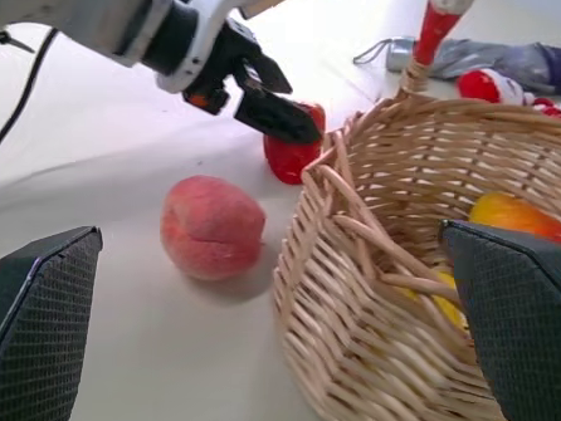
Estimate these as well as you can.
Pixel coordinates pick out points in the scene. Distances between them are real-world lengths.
The distance of the point at <459, 132> from the point at <347, 128> is about 9.6 cm.
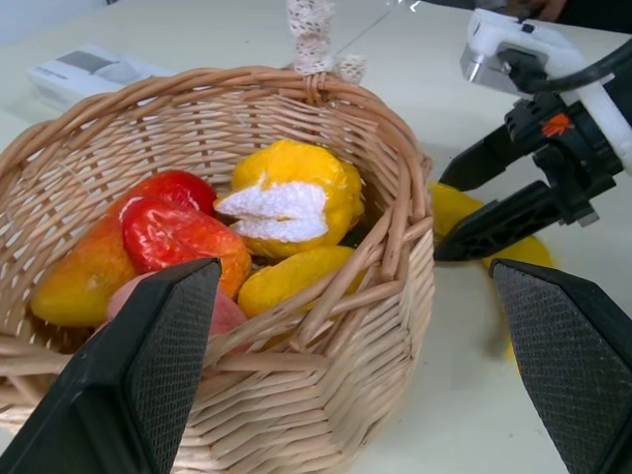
The distance of the point at <428, 275> from the point at <256, 124> is about 14.6 cm.
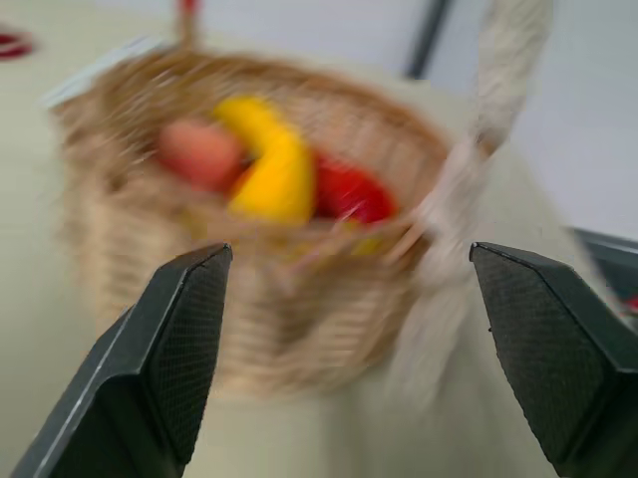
The distance of the point at <204, 77> from the point at <608, 331> is about 25.5 cm.
